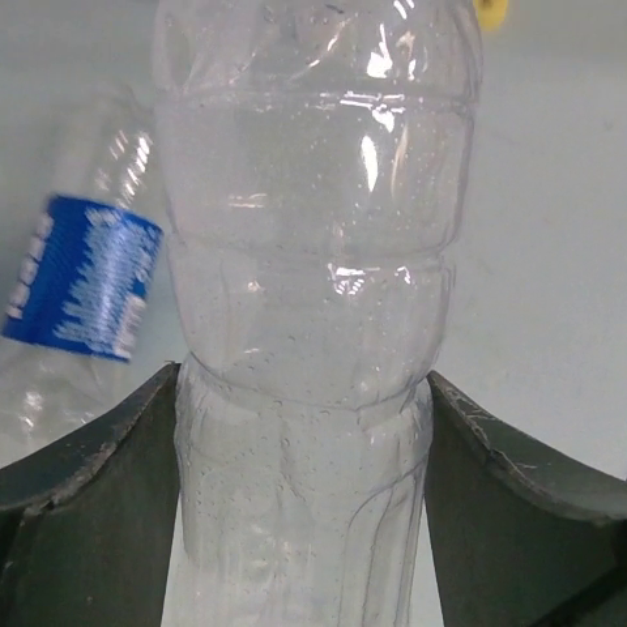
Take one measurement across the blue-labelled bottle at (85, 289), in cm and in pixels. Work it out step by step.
Actual size ≈ 6.3 cm
Opposite edges: (20, 269), (143, 308)
Size in the image = √((143 − 20)² + (308 − 269)²) = 129 px
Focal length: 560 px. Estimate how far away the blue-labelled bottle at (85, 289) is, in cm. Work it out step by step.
Depth = focal length × actual size ÷ size in the image = 560 × 6.3 ÷ 129 = 27.3 cm
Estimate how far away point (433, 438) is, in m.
0.13
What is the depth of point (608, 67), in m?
0.31
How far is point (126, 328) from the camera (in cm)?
28.6
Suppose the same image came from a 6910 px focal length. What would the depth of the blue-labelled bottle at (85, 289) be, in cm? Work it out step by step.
Depth = focal length × actual size ÷ size in the image = 6910 × 6.3 ÷ 129 = 337.5 cm
